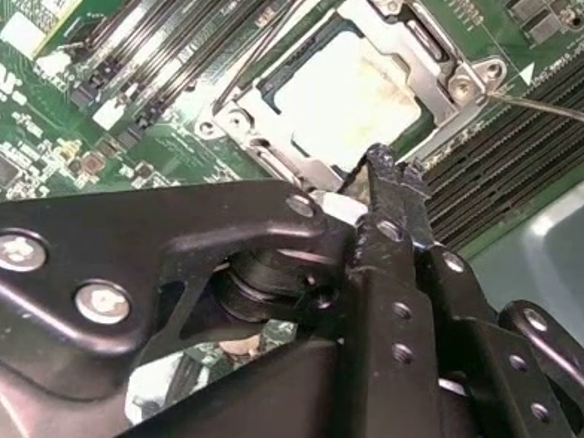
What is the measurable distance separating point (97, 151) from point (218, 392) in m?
0.186

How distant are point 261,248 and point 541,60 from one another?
0.506 ft

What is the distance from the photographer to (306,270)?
0.110m

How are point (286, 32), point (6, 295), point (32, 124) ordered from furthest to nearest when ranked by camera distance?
point (32, 124) > point (286, 32) > point (6, 295)

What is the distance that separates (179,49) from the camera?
0.696ft

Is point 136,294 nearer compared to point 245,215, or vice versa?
point 136,294

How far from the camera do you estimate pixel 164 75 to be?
21.8cm

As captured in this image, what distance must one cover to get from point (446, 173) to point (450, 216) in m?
0.021

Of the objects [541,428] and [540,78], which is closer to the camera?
[541,428]

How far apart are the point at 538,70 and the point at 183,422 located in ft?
0.636

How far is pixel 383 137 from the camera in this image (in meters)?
0.219

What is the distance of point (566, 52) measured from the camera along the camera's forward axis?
207 millimetres

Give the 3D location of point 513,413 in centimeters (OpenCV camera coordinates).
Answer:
(3.0, 2.7, 7.8)

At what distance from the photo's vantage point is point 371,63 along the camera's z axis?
0.206 meters

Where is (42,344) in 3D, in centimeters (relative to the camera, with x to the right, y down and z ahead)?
(-2.7, 1.4, 6.6)

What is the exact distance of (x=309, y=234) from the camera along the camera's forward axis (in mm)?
109

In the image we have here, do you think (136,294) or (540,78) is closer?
(136,294)

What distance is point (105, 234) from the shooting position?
0.082m

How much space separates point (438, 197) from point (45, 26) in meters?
0.159

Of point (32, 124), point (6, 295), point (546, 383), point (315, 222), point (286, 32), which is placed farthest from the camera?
point (32, 124)

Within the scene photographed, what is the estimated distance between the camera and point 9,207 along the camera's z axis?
0.078 meters

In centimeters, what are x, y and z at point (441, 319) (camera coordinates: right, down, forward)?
(2.7, 1.8, 10.6)

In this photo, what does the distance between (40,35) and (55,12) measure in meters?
0.010
